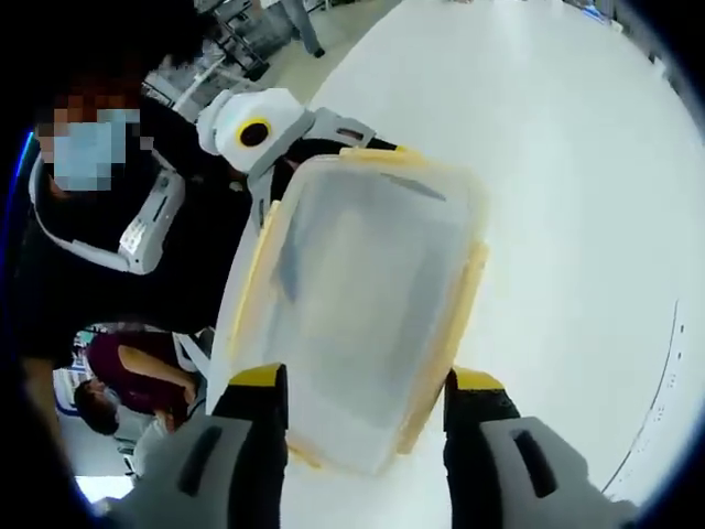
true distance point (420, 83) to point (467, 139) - 131 mm
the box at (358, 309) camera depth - 207 mm
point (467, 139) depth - 202 mm
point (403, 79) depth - 253 mm
